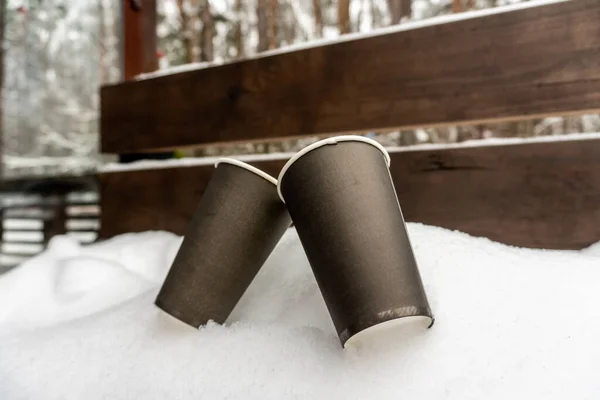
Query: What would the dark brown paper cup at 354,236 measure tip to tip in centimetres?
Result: 13.7cm
